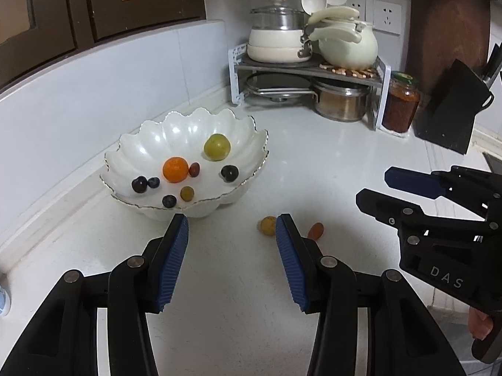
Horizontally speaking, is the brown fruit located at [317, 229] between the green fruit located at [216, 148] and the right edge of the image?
Yes.

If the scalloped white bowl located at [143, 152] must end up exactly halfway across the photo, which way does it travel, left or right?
Right.

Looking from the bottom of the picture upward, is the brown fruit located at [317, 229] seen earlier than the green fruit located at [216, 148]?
Yes.

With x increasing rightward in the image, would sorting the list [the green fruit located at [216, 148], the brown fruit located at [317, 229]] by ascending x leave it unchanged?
Yes.

